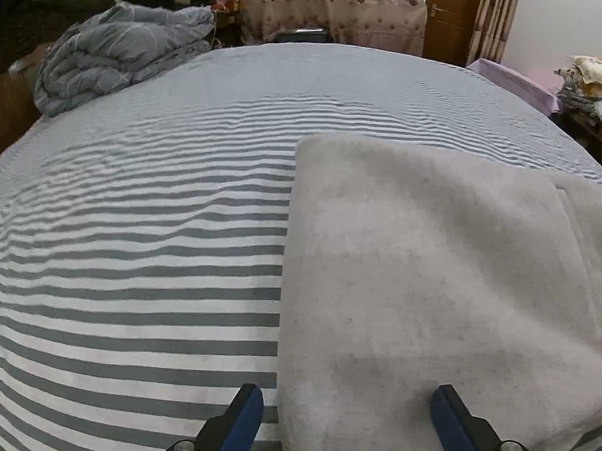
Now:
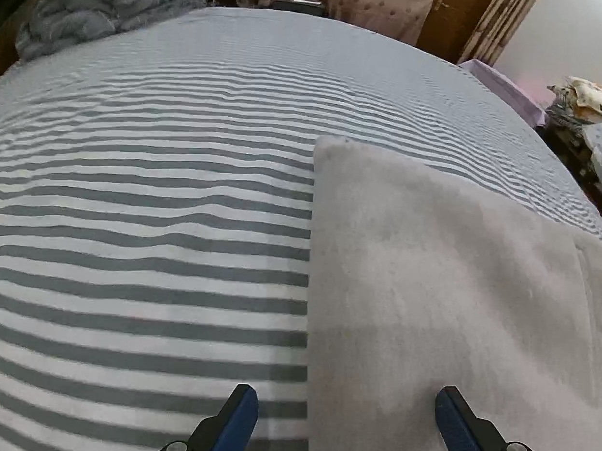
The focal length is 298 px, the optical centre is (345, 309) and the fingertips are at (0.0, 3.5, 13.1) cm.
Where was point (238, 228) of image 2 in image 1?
[235, 219]
